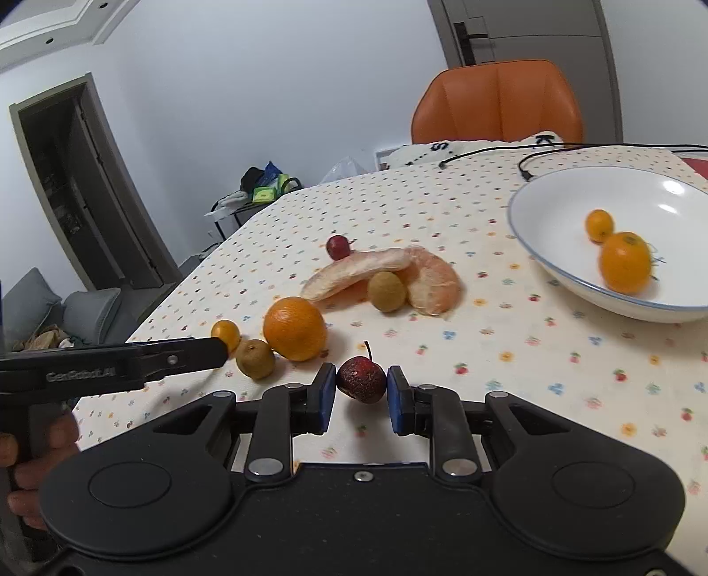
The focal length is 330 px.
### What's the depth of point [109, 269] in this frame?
279.0 cm

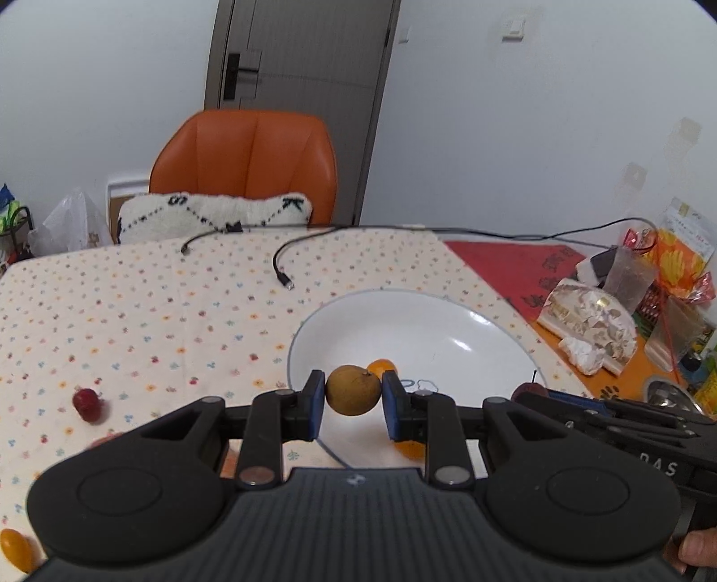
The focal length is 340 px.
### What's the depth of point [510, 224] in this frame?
93.5 cm

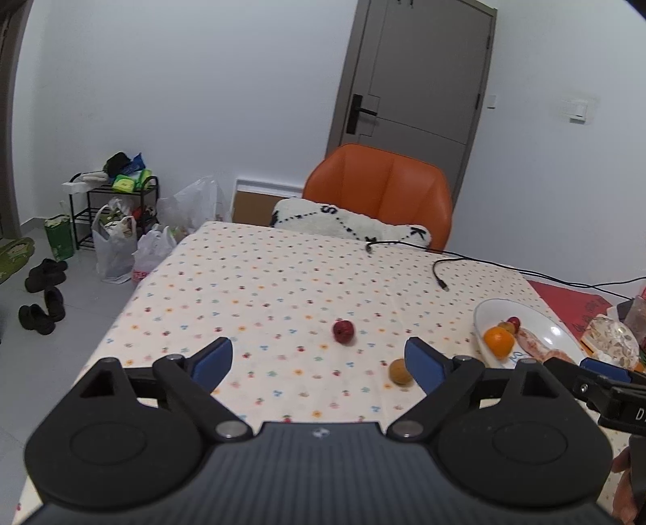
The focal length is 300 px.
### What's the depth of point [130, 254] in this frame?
137.7 cm

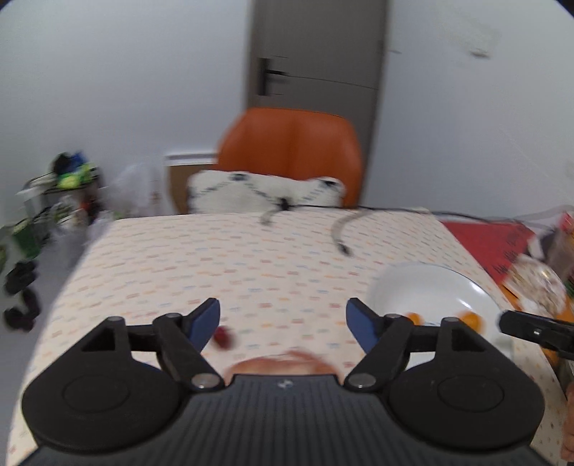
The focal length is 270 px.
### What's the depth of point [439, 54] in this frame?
89.5 cm

